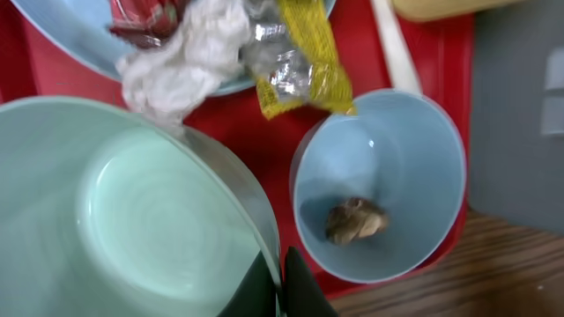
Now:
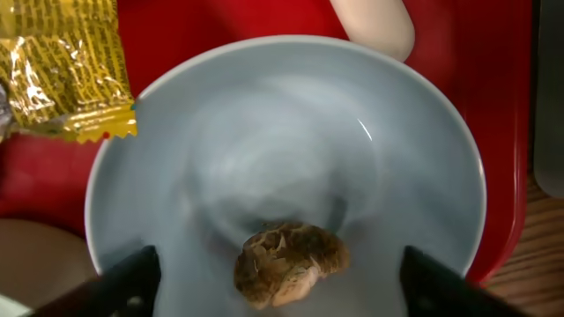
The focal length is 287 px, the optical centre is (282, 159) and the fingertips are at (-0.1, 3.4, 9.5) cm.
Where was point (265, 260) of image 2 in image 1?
[353, 210]
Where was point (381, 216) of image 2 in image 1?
[399, 204]
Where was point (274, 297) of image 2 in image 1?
[361, 229]
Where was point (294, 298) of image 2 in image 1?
[369, 233]
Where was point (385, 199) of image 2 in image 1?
[401, 195]
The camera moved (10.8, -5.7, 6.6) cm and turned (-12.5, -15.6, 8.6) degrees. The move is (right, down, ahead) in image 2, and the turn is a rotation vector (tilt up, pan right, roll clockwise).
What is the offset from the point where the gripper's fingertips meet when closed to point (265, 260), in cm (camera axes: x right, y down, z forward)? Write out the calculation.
Match in image 1: (353, 210)
Lens distortion: small
Without the rotation = (353, 210) rotated by (12.5, 15.6, -8.6) degrees = (446, 130)
Shift in x = 446 − 265 = 181 px
Pixels from centre = 446 − 282 = 164 px
Depth = (focal length × move right − pixels from centre × move ahead) / shift = (287 × 10.8 − 164 × 6.6) / 181 = (3099.6 − 1082.4) / 181 = 2017.2 / 181 = 11.1 cm
Right of the camera = (x − centre x) × depth / focal length = (265 − 282) × 11.1 / 287 = -0.7 cm
Down from the camera = (y − centre y) × depth / focal length = (260 − 159) × 11.1 / 287 = 3.9 cm
From the fingertips = (right, down, depth) − fingertips = (-0.7, 3.9, 11.1) − (-0.1, 3.4, 9.5) = (-0.6, 0.5, 1.6) cm
Between the fingers? maybe
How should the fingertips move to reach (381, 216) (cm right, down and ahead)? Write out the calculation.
Match in image 1: (399, 204)
Lens distortion: small
Without the rotation = (399, 204) rotated by (12.5, 15.6, -8.6) degrees = (505, 116)
Shift in x = 505 − 381 = 124 px
Pixels from centre = 505 − 282 = 223 px
Depth = (focal length × move right − pixels from centre × move ahead) / shift = (287 × 10.8 − 223 × 6.6) / 124 = (3099.6 − 1471.8) / 124 = 1627.8 / 124 = 13.1 cm
Right of the camera = (x − centre x) × depth / focal length = (381 − 282) × 13.1 / 287 = 4.5 cm
Down from the camera = (y − centre y) × depth / focal length = (216 − 159) × 13.1 / 287 = 2.6 cm
From the fingertips = (right, down, depth) − fingertips = (4.5, 2.6, 13.1) − (-0.1, 3.4, 9.5) = (4.6, -0.8, 3.6) cm
Between the fingers? no
